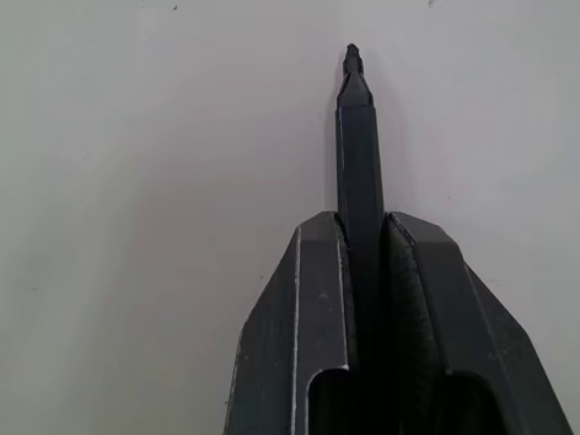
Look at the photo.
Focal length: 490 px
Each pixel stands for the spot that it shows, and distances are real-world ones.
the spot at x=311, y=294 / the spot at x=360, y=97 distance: 5.2 centimetres
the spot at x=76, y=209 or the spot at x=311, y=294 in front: The spot at x=311, y=294
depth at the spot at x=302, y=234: 8.2 centimetres
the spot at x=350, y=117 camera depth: 10.2 centimetres
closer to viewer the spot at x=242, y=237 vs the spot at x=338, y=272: The spot at x=338, y=272
